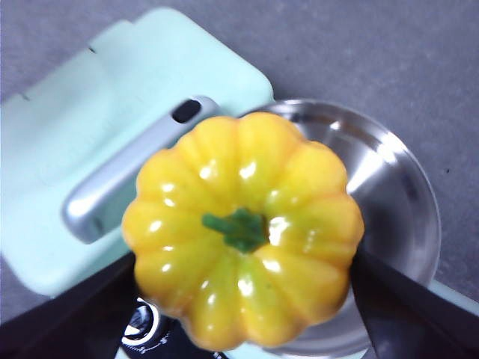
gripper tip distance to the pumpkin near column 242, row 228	3 cm
